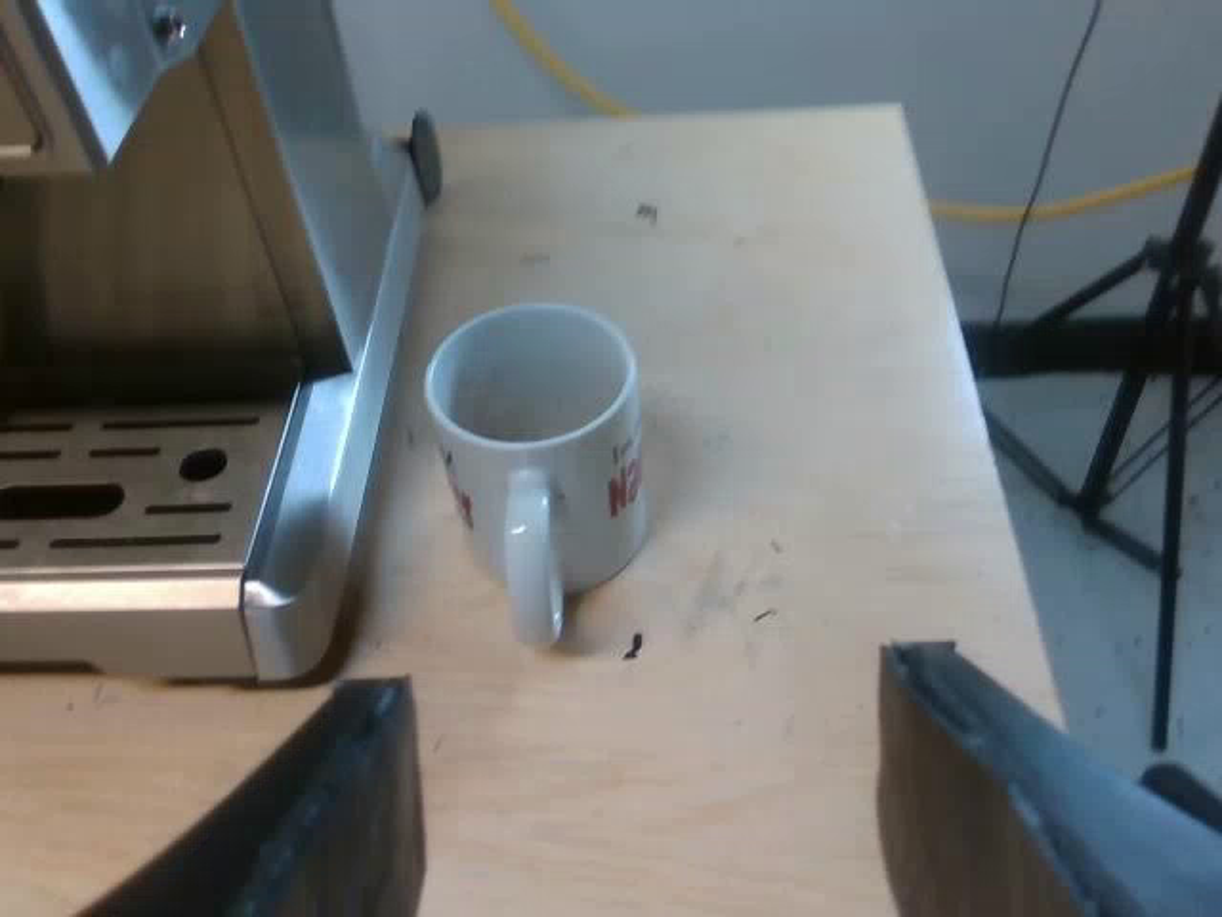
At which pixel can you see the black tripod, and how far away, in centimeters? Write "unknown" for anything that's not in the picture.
(1127, 383), 127.0 cm

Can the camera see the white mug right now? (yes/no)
Yes.

